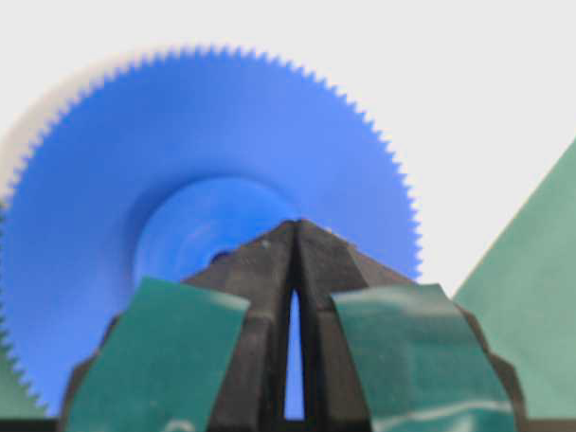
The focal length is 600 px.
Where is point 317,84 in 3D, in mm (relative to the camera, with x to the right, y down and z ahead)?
(11, -48, 220)

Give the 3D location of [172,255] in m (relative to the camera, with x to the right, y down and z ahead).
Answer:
(-0.040, 0.014, 0.208)

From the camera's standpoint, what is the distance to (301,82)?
0.22 meters

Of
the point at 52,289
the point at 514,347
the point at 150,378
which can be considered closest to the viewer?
the point at 150,378

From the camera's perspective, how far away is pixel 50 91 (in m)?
0.20

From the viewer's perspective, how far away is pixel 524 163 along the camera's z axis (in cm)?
25.0

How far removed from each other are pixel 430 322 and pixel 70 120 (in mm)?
158

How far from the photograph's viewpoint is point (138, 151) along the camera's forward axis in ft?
0.68

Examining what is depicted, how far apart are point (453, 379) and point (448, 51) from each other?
0.629 ft

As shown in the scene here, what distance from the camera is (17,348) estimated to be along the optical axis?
0.20 m

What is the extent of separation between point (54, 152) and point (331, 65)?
0.341 feet

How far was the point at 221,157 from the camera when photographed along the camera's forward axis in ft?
0.70

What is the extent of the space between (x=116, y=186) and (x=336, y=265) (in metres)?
0.12

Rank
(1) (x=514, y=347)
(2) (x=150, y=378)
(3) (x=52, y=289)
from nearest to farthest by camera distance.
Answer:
1. (2) (x=150, y=378)
2. (3) (x=52, y=289)
3. (1) (x=514, y=347)

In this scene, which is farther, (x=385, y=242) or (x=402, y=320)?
(x=385, y=242)

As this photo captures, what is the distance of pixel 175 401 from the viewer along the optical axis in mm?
65

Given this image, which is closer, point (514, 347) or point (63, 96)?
point (63, 96)

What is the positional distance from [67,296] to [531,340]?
0.675ft

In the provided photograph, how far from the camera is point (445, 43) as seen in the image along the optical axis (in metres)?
0.23

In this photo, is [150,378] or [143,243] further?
[143,243]

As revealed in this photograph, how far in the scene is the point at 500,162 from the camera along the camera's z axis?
247 millimetres

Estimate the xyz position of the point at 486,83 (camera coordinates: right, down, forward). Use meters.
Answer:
(0.079, -0.053, 0.241)

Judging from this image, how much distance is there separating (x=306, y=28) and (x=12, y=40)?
0.10m
